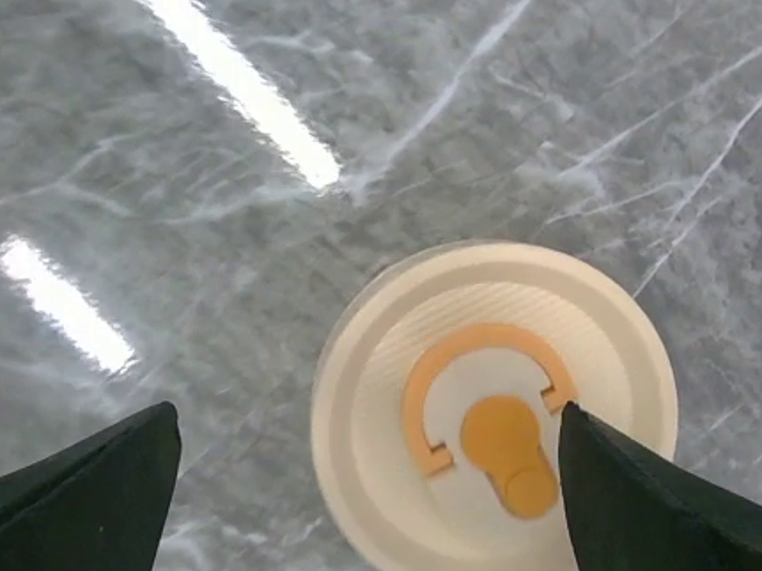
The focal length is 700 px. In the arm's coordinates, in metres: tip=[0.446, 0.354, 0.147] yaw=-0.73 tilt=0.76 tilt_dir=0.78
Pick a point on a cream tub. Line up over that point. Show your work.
Cream tub: pixel (589, 359)
Going straight down, the gripper lands at: (361, 373)
Gap right in the image ≈ 0.072 m
Gap up in the image ≈ 0.004 m
Image right, in the arm's axes = (cos(yaw), sin(yaw)) = (cos(-0.73), sin(-0.73)) = (0.745, -0.667)
Image up, in the arm's axes = (-sin(yaw), cos(yaw)) = (0.667, 0.745)
Move = gap right · image right + gap up · image up = 0.072 · (0.745, -0.667) + 0.004 · (0.667, 0.745) = (0.056, -0.045) m
Target = tip + move = (0.446, 0.354) + (0.056, -0.045) = (0.502, 0.309) m
Length of the move = √(0.056² + (-0.045)²) = 0.072 m
Already lined up (within 0.02 m)? 0.072 ≥ 0.02, so no
